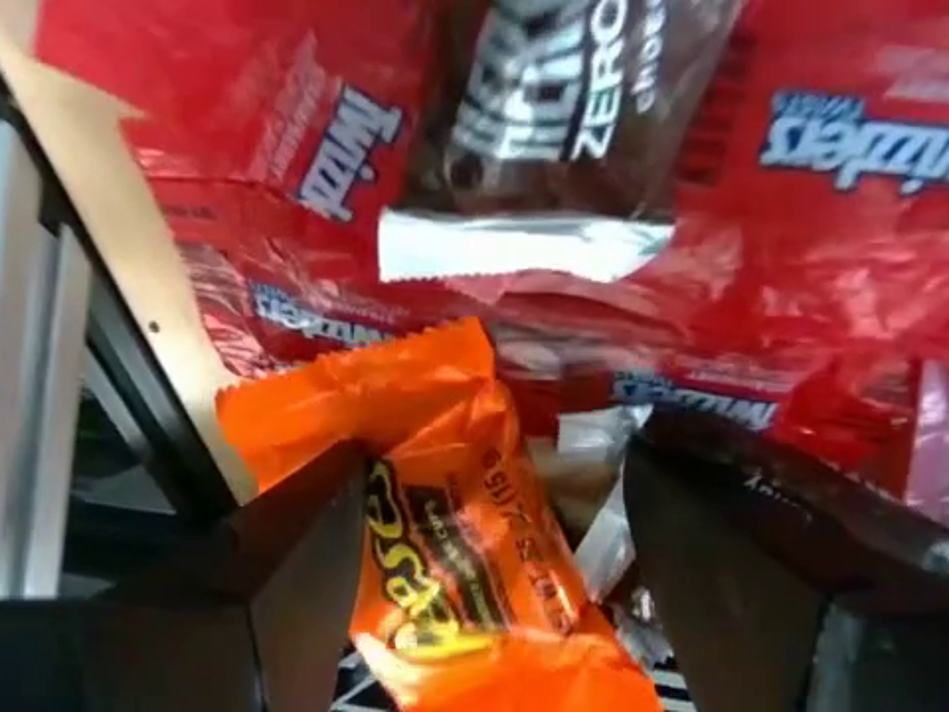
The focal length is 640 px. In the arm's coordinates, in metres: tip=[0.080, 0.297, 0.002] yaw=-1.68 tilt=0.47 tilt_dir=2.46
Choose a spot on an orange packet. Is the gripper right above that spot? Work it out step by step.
Orange packet: pixel (453, 534)
Spot straight below the gripper: (508, 465)
Gap right in the image ≈ -0.005 m
Gap up in the image ≈ 0.000 m
Image right, in the arm's axes = (cos(yaw), sin(yaw)) = (cos(-1.68), sin(-1.68)) = (-0.109, -0.994)
Image up, in the arm's axes = (-sin(yaw), cos(yaw)) = (0.994, -0.109)
Move = gap right * image right + gap up * image up = -0.005 * (-0.109, -0.994) + 0.000 * (0.994, -0.109) = (0.001, 0.005) m
Target = tip + move = (0.080, 0.297) + (0.001, 0.005) = (0.081, 0.302) m
Distance to move = sqrt(0.001^2 + 0.005^2) = 0.005 m
Lined up (within 0.02 m)? 0.005 < 0.02, so yes
